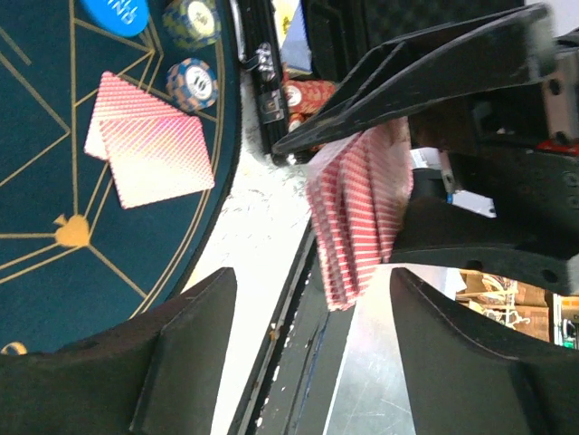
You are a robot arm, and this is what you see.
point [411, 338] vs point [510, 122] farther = point [510, 122]
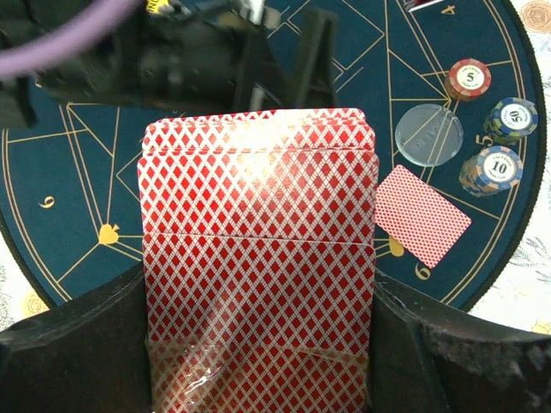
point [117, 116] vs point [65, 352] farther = point [117, 116]
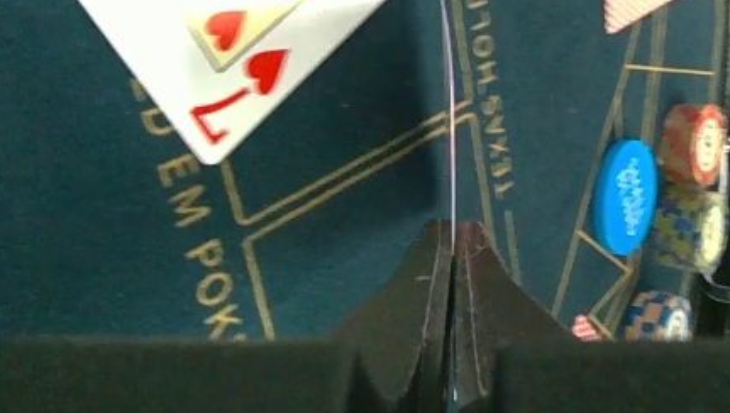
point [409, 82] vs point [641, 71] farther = point [641, 71]
